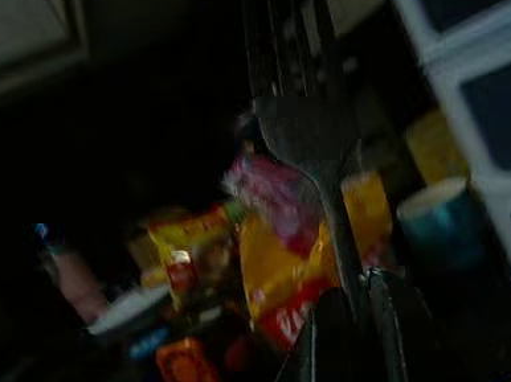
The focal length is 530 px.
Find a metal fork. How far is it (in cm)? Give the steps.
Position in the image: (309, 130)
Opposite edges: (269, 146), (356, 125)
Span in pixels = √((356 − 269)² + (146 − 125)²) = 89 px
Real span ≈ 2.1 cm
Depth = focal length × real span / span in pixels = 530 × 2.1 / 89 = 12.5 cm
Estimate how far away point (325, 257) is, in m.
0.461
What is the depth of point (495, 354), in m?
0.410
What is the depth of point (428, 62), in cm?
39.9
